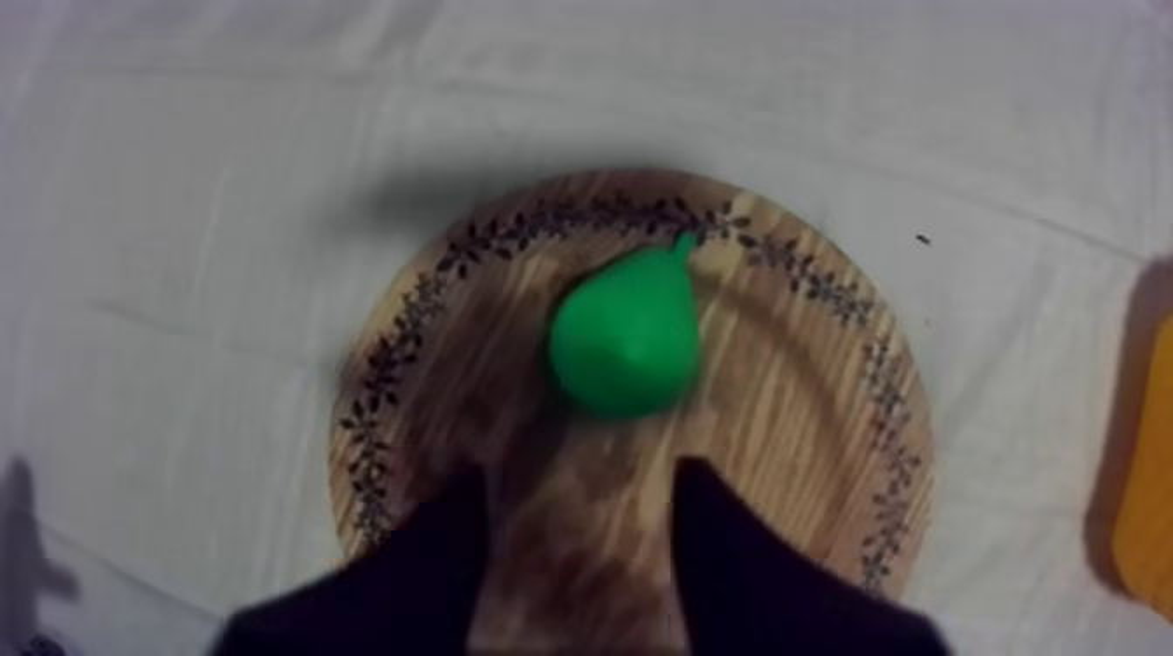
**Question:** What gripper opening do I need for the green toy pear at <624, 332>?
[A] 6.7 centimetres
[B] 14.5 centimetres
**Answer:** [A] 6.7 centimetres

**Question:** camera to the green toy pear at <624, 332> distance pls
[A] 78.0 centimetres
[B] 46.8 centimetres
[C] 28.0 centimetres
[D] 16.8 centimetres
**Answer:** [C] 28.0 centimetres

